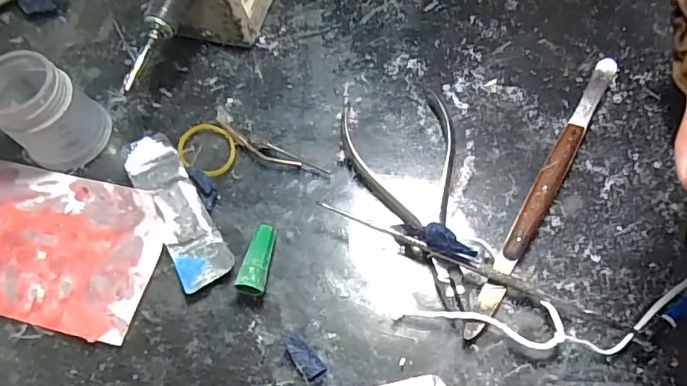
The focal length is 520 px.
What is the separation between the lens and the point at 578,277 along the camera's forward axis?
0.796ft

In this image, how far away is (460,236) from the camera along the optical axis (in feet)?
0.840

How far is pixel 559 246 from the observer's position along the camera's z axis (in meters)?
0.249

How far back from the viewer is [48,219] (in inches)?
10.96

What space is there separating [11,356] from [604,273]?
0.280 metres

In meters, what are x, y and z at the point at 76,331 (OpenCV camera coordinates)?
(-0.124, 0.064, 0.252)

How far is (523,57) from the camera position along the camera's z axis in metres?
0.298

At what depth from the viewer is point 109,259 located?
0.266 m

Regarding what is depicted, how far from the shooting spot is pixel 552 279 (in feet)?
0.798

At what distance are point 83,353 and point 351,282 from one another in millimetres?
129

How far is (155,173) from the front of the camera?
0.903 feet

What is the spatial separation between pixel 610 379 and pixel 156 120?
0.877 feet

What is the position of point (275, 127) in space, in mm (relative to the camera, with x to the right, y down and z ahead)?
(-37, -36, 292)

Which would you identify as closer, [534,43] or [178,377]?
[178,377]

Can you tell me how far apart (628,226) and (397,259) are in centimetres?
11.5

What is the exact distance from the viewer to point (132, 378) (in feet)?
0.801

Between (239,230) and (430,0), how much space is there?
0.603 feet

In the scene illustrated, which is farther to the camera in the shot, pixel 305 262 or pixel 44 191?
pixel 44 191

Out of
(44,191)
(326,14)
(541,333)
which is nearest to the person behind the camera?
(541,333)

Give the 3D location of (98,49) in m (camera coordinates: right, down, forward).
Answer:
(-0.150, -0.088, 0.327)

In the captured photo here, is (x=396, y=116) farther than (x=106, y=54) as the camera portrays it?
No

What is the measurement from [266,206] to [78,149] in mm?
105

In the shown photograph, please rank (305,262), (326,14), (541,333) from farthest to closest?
(326,14) → (305,262) → (541,333)
